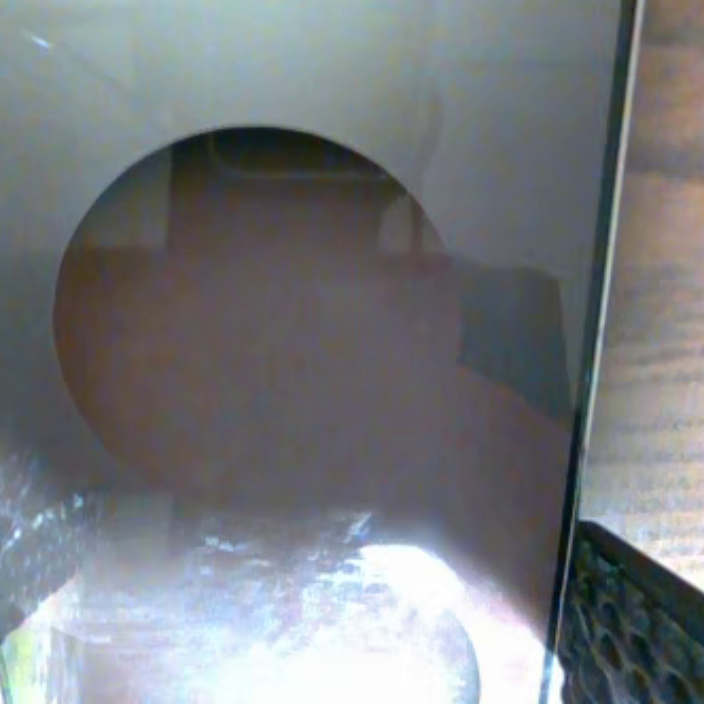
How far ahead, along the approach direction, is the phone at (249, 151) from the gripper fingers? roughly 0.3 inches
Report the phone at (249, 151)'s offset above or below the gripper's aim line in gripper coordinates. up 2.2 inches
